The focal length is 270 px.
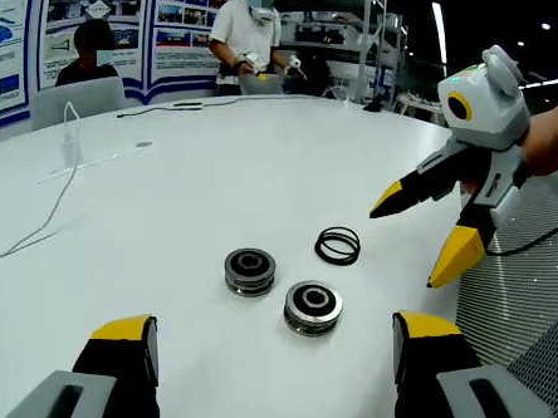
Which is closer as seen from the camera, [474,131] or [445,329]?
[445,329]

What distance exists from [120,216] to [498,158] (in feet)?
1.284

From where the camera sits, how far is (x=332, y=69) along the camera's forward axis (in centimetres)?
267.6

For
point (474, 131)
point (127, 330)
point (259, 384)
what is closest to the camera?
point (127, 330)

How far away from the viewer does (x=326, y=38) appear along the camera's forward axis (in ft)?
7.089

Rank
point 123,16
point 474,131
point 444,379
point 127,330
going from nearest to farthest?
point 444,379
point 127,330
point 474,131
point 123,16

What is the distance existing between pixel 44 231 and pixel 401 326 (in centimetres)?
35.4

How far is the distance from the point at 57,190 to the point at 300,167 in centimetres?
41.6

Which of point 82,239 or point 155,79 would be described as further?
point 155,79

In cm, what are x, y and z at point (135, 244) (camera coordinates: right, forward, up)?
(-14.5, 23.9, -3.7)

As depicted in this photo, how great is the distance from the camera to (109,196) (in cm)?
31.2

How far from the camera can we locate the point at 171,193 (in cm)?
33.8

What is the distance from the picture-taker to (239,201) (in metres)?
0.337

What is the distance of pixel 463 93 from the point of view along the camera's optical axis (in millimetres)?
160

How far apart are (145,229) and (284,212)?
16.5 cm

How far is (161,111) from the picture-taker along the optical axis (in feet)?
2.876

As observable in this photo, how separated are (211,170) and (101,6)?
211.0cm

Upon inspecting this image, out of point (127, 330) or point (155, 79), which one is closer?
point (127, 330)

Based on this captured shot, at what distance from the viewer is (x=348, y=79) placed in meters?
2.552

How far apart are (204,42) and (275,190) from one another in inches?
102.72

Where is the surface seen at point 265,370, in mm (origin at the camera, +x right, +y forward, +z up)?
(-8, 149, -105)

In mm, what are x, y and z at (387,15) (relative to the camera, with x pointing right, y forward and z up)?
(1449, 2572, 2489)

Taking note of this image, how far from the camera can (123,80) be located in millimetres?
1790
